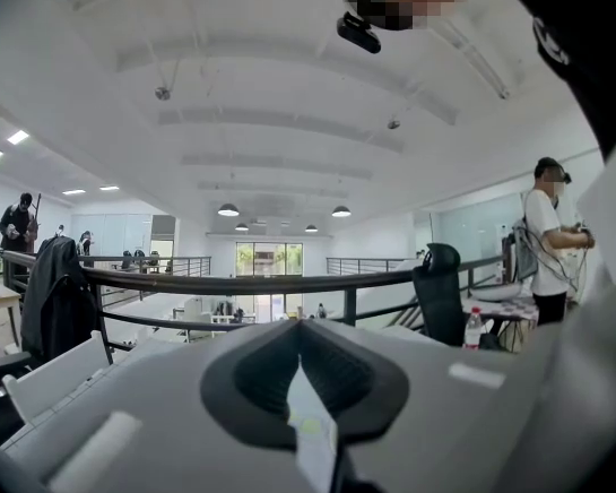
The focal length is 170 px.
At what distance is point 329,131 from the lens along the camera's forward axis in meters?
2.913

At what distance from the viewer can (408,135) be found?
9.425 feet

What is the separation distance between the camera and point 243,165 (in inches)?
142.88

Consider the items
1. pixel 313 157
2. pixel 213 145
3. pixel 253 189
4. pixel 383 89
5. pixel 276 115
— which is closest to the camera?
pixel 383 89

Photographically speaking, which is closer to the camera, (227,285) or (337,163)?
(227,285)

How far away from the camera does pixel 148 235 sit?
3.721 m

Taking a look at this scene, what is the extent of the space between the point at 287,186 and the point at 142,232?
455.3 centimetres

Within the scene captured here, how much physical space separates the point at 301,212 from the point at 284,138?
10.703ft

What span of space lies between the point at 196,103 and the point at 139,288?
308.6 cm

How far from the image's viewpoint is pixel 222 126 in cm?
251.9

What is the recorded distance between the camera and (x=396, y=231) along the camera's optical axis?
4487mm

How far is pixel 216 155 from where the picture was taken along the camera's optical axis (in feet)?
10.995

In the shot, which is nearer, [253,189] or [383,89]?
[383,89]

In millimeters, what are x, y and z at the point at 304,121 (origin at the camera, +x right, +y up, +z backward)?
(-30, 2336, -2733)

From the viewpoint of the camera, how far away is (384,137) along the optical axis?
3060mm

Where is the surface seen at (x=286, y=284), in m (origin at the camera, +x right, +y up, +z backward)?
(-0.099, -0.178, -0.786)

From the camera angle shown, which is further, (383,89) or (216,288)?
(383,89)

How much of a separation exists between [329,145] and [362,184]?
193.0cm

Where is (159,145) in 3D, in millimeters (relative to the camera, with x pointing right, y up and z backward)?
(-3059, 2091, -2455)

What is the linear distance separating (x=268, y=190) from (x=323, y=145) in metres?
2.116

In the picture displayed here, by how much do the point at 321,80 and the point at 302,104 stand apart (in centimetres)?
55.5

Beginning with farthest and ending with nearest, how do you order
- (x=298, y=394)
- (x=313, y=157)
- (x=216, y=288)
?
1. (x=313, y=157)
2. (x=216, y=288)
3. (x=298, y=394)

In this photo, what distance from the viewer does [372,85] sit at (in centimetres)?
176.6
